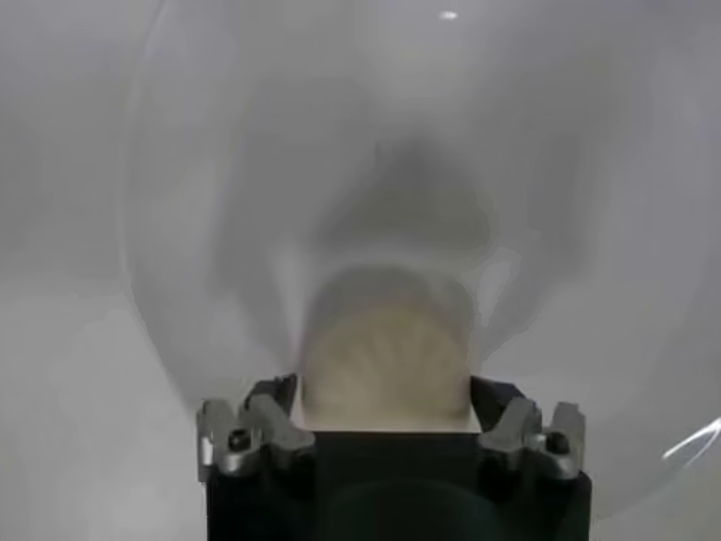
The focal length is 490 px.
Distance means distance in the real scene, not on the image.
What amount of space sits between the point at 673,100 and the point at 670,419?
0.162m

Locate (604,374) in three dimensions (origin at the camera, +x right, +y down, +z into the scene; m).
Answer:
(0.125, 0.053, 0.248)

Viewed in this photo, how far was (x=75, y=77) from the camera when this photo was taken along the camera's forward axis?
0.224 m

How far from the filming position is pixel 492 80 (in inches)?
8.93

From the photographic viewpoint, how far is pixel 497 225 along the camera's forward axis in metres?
0.236

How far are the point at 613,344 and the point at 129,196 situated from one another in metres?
0.249

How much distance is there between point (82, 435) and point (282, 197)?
6.16 inches

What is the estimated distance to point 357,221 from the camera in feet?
0.763

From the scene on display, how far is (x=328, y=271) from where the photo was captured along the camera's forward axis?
9.24 inches

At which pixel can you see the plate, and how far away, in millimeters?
[589,221], 237 millimeters

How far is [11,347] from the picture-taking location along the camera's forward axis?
0.235m

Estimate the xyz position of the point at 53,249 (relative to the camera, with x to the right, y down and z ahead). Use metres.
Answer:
(-0.147, -0.010, 0.232)

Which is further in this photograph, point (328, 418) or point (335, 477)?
point (328, 418)

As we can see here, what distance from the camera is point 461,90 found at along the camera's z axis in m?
0.227

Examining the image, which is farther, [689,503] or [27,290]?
[689,503]

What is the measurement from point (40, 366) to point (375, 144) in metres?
0.196

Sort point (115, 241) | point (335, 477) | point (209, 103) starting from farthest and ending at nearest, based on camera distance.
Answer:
1. point (115, 241)
2. point (209, 103)
3. point (335, 477)

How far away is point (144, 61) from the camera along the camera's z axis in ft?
0.737

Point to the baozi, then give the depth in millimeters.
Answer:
(386, 346), 235 millimeters
